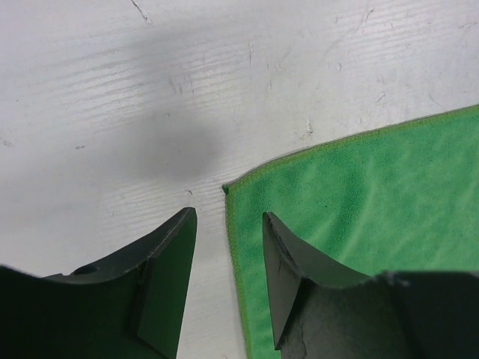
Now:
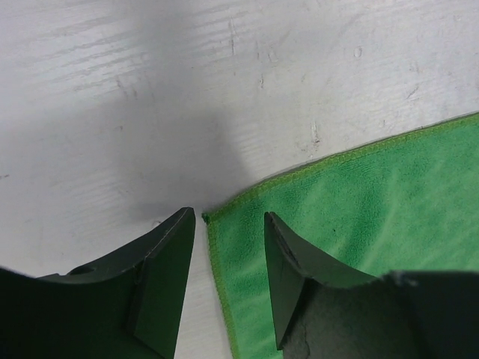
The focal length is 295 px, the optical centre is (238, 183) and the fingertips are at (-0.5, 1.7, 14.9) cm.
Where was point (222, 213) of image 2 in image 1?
[238, 185]
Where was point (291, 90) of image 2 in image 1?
[291, 93]
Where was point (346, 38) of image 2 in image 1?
[330, 57]
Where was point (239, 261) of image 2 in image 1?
[251, 228]
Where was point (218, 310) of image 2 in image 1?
[231, 276]
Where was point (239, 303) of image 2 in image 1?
[249, 268]
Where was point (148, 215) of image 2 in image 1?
[182, 185]
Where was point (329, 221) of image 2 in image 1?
[322, 198]
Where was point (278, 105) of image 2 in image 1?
[281, 103]
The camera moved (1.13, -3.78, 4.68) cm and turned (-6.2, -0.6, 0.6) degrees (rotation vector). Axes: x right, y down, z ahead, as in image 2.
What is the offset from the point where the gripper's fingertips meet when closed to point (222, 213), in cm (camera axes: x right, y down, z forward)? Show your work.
Same point in image 1: (238, 185)
Lens distortion: small
Without the rotation = (238, 185) rotated by (6.2, 0.6, -0.6) degrees = (241, 153)
Disparity in y = 153 − 213 = -60 px
Pixels from centre = 153 − 183 = -30 px
Depth = (focal length × move down − pixels from centre × move ahead) / disparity = (295 × (-3.78) − (-30) × 4.68) / (-60) = (-1115.1 − (-140.4)) / (-60) = -974.7 / (-60) = 16.2 cm
Right of the camera = (x − centre x) × depth / focal length = (222 − 238) × 16.2 / 295 = -0.9 cm
Down from the camera = (y − centre y) × depth / focal length = (213 − 183) × 16.2 / 295 = 1.6 cm
Offset = (right, down, depth) − fingertips = (-0.9, 1.6, 16.2) − (-0.5, 1.7, 14.9) = (-0.4, -0.1, 1.3) cm
Is that point where the fingertips would close? maybe
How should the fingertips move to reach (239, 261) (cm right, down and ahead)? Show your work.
Same point in image 1: (251, 228)
Lens distortion: small
Without the rotation = (251, 228) rotated by (6.2, 0.6, -0.6) degrees = (254, 196)
Disparity in y = 196 − 261 = -65 px
Pixels from centre = 196 − 183 = 13 px
Depth = (focal length × move down − pixels from centre × move ahead) / disparity = (295 × (-3.78) − 13 × 4.68) / (-65) = (-1115.1 − 60.84) / (-65) = -1175.94 / (-65) = 18.1 cm
Right of the camera = (x − centre x) × depth / focal length = (239 − 238) × 18.1 / 295 = 0.1 cm
Down from the camera = (y − centre y) × depth / focal length = (261 − 183) × 18.1 / 295 = 4.8 cm
Offset = (right, down, depth) − fingertips = (0.1, 4.8, 18.1) − (-0.5, 1.7, 14.9) = (0.6, 3.1, 3.2) cm
Is that point where the fingertips would close? no
